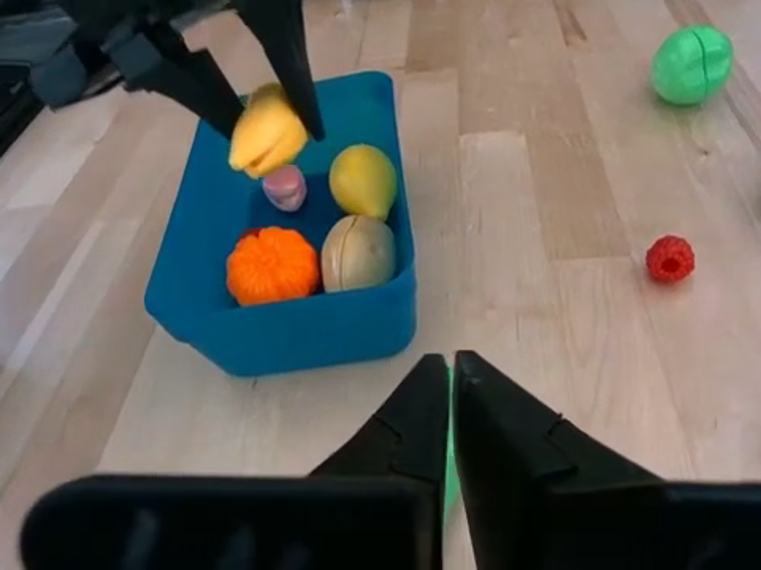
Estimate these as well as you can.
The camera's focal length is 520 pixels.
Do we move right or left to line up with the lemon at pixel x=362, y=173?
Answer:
left
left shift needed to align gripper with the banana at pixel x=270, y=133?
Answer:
yes
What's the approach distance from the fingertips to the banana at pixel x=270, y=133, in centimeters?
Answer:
16.7 cm
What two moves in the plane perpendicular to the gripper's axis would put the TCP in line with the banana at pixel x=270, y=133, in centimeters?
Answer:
left by 7.0 cm; up by 4.2 cm
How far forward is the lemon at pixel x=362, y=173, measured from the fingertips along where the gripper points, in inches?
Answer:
8.7 in
